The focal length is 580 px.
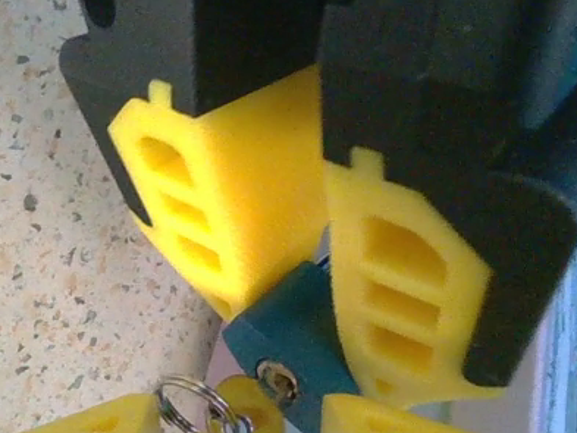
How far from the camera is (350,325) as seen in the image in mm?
88

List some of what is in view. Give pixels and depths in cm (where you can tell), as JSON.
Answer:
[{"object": "ring", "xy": [185, 405]}, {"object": "padlock", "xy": [291, 320], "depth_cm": 10.1}]

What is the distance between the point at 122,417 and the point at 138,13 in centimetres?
5.4

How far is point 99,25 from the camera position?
72 mm

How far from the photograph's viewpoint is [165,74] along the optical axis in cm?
7.0

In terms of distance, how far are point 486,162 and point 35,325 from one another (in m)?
0.102

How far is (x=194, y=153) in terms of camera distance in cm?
7.7

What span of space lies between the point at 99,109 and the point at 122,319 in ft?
0.234

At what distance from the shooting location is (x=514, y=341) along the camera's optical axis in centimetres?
6.8

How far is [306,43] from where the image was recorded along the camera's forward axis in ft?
0.284

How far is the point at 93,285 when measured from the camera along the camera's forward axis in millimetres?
132

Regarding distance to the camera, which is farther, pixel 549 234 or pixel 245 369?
pixel 245 369

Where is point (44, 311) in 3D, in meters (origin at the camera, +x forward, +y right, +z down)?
(0.121, -0.053, 0.021)

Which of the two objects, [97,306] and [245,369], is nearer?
[245,369]

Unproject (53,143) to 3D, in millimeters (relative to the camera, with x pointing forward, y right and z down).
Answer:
(124, -53, -16)

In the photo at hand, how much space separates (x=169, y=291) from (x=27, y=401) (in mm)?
47

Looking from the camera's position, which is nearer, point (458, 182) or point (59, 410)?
point (458, 182)

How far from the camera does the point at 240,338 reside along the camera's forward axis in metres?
0.102
